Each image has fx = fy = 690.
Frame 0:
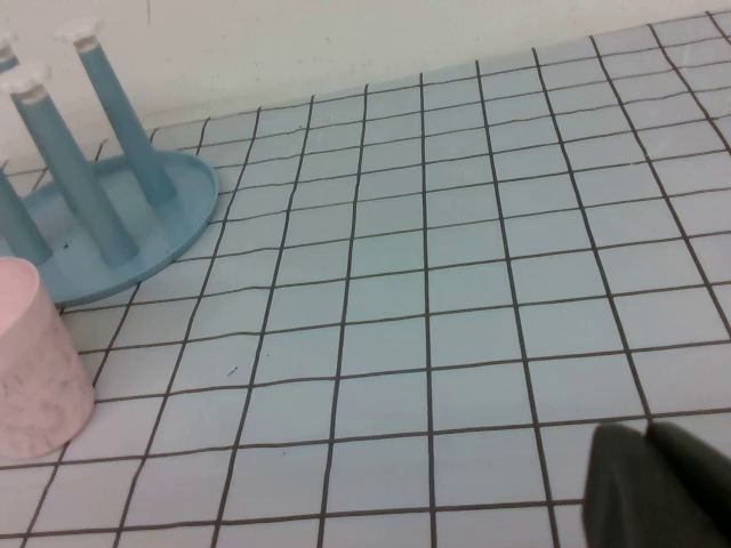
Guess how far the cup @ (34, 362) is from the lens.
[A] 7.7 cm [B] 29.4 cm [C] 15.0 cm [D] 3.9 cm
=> [B]
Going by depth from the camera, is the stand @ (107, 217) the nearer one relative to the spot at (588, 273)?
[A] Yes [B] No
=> [B]
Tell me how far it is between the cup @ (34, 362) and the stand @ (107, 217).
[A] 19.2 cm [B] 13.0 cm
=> [B]
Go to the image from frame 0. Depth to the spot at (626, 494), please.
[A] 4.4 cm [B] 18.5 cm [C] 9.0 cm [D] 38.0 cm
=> [C]
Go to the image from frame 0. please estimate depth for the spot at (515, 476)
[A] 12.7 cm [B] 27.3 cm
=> [B]
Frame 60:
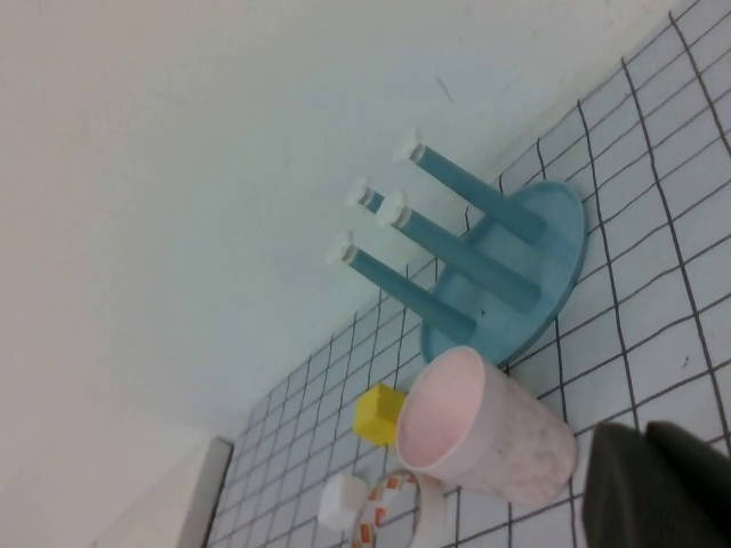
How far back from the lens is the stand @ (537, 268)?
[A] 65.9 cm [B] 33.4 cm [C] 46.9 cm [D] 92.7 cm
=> [C]
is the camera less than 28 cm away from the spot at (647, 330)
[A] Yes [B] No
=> [B]
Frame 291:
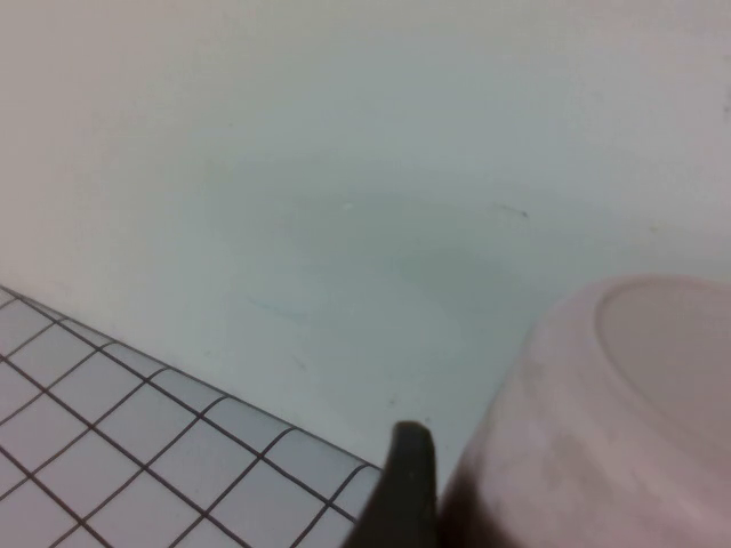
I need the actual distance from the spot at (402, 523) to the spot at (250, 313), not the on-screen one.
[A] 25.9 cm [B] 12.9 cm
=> [A]
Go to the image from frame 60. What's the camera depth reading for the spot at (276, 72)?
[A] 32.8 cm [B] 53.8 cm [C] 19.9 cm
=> [B]
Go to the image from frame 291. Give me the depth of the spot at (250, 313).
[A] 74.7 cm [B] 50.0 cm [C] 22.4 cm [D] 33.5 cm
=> [D]
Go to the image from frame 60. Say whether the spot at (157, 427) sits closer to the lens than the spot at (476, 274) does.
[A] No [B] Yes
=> [A]
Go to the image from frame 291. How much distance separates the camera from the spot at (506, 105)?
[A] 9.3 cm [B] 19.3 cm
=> [B]
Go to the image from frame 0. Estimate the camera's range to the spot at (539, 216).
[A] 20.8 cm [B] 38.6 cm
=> [B]
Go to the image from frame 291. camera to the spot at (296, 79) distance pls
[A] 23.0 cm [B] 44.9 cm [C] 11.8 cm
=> [A]
